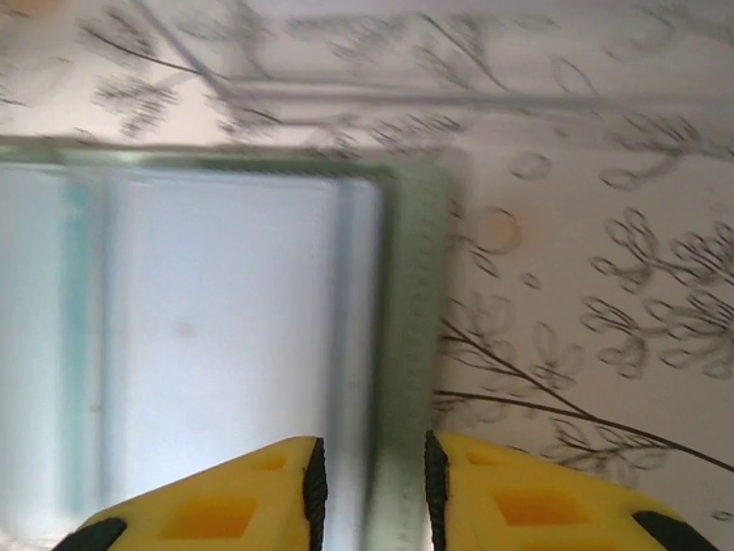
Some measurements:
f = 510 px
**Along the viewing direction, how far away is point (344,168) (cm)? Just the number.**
10.8

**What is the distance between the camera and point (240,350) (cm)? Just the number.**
11.8

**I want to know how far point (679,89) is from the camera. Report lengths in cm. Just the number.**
8.6

